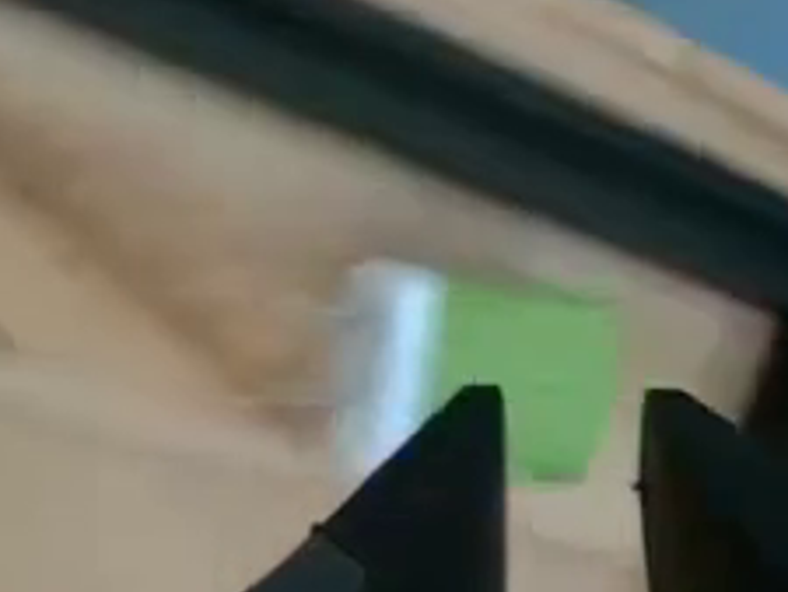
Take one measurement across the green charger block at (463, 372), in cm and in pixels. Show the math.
Physical span ≈ 5.3 cm
Endpoints: (341, 367), (617, 379)
Span in the image = sqrt((617 - 341)^2 + (379 - 367)^2) = 276 px
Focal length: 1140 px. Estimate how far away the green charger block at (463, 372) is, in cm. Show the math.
Depth = focal length * physical span / span in the image = 1140 * 5.3 / 276 = 21.9 cm
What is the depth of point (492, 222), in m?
0.207
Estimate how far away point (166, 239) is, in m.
0.186
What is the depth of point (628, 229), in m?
0.202
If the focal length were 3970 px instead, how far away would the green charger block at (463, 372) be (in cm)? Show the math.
Depth = focal length * physical span / span in the image = 3970 * 5.3 / 276 = 76.2 cm
